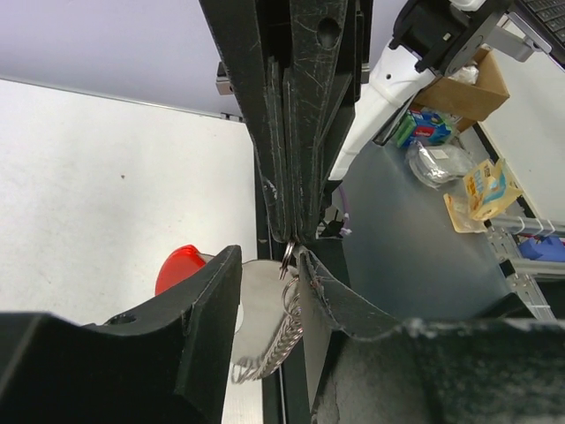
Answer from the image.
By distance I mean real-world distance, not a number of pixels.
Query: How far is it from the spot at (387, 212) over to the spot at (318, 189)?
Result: 0.624 meters
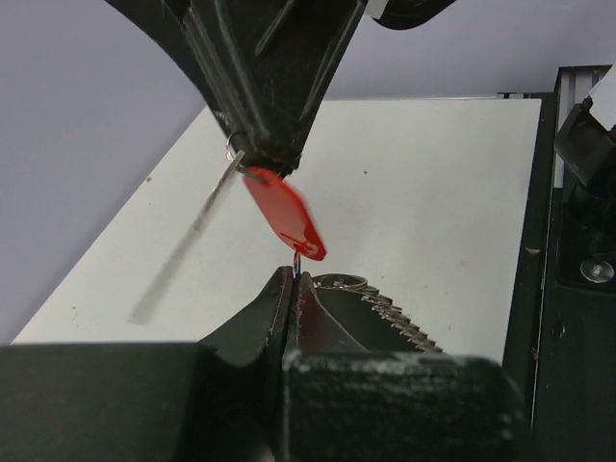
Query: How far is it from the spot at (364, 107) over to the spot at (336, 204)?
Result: 0.246 meters
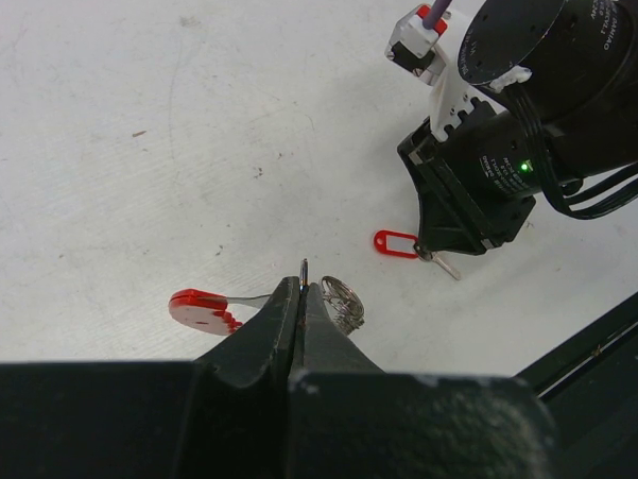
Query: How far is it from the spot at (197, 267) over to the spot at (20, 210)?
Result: 0.153 meters
